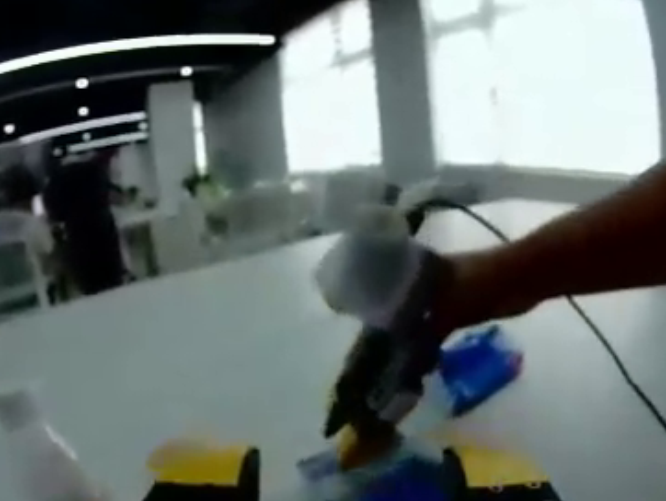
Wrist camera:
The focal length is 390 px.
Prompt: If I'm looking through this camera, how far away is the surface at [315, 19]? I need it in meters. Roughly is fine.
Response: roughly 3.90 m

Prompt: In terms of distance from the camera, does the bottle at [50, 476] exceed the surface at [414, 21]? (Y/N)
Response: N

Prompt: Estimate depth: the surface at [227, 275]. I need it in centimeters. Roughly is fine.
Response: roughly 100 cm

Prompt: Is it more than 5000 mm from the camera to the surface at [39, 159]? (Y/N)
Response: N

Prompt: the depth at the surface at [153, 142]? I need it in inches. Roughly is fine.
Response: roughly 206 in

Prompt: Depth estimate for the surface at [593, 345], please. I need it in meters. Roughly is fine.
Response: roughly 0.46 m

